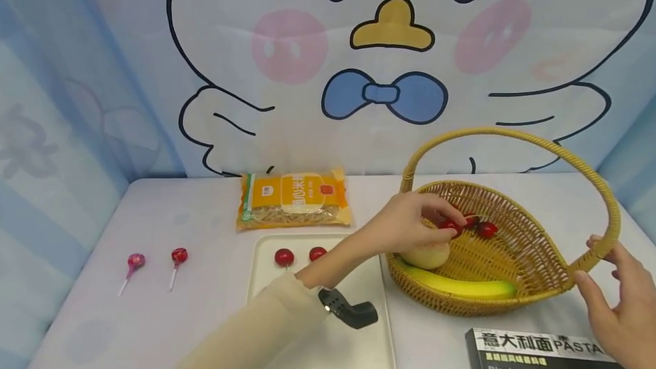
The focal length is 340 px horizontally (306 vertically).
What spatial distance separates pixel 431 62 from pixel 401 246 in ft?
1.071

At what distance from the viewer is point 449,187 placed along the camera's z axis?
0.624 metres

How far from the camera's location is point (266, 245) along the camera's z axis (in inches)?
23.58

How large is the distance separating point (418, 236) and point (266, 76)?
13.91 inches

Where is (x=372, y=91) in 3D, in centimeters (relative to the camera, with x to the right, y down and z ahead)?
(7.8, -17.9, 60.3)

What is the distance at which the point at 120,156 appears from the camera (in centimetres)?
67.8

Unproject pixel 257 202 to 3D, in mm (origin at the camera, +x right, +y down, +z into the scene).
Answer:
(-135, 38, 643)

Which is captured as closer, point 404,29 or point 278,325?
point 278,325

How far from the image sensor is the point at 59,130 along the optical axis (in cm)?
51.2

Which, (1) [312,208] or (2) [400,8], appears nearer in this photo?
(2) [400,8]

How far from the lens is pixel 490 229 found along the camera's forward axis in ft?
1.965

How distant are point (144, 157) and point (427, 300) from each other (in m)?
0.641

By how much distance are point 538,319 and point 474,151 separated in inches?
14.23

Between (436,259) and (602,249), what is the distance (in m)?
0.204

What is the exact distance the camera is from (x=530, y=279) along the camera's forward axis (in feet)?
1.807

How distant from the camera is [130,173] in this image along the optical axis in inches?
28.48

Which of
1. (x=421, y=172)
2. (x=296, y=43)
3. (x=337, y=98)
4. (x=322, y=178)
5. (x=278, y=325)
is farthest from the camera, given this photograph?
(x=421, y=172)

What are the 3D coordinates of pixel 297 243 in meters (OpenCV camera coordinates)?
(-0.054, 0.116, 0.594)

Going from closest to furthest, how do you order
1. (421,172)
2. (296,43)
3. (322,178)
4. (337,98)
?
(296,43) → (337,98) → (322,178) → (421,172)

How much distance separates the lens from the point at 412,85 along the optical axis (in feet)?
1.908

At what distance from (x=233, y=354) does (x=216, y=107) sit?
1.540 feet

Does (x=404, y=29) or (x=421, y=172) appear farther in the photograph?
(x=421, y=172)

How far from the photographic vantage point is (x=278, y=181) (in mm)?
672
